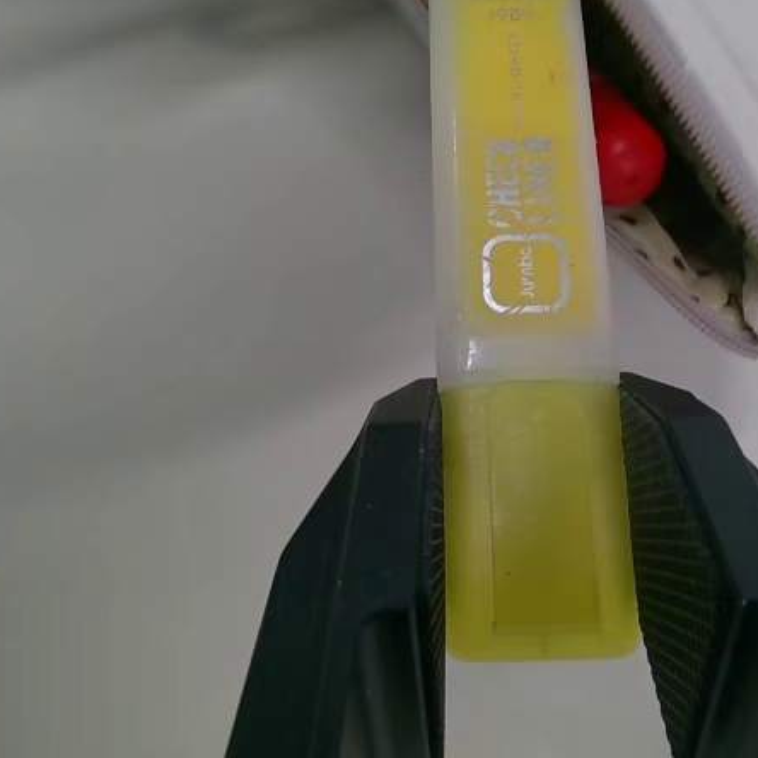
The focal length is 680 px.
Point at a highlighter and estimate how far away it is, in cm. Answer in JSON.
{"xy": [535, 526], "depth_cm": 8.3}
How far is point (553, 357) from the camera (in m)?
0.09
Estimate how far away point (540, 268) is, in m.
0.09
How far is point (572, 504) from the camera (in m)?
0.08
